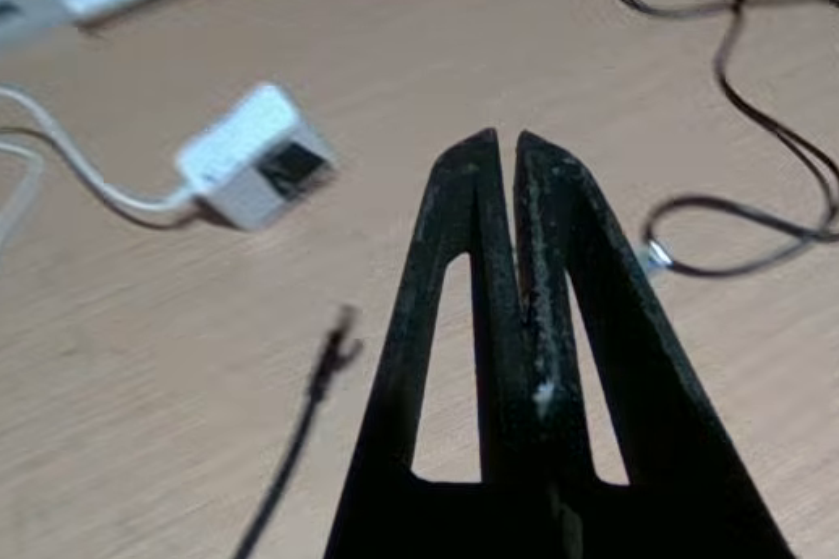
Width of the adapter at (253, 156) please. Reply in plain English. Edge to edge, the adapter at (253, 156) spans 0.063m.
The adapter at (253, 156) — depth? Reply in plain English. Along the camera's viewing axis, the adapter at (253, 156) is 0.484m out.
